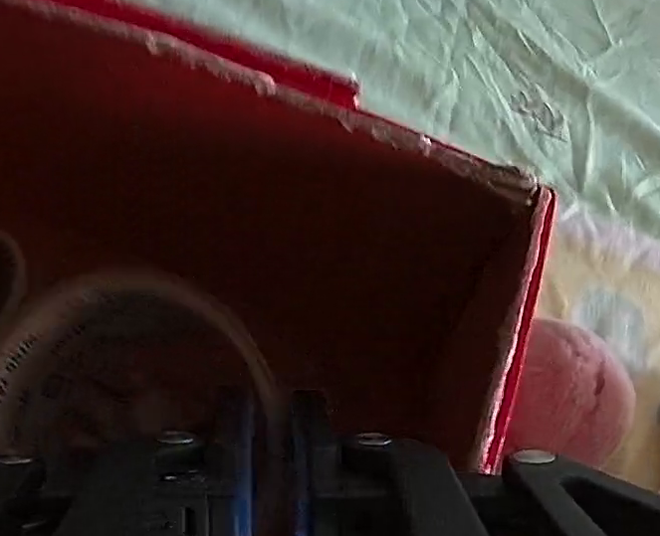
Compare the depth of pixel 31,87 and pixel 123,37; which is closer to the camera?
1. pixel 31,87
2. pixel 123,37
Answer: 2.
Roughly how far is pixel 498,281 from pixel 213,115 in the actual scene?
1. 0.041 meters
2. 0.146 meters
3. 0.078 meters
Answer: 3.
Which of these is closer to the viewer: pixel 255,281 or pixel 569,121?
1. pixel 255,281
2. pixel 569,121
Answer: 1.
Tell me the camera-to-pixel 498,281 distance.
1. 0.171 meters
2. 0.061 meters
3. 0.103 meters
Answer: 1.
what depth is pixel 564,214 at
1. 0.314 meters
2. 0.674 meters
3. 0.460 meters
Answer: 1.
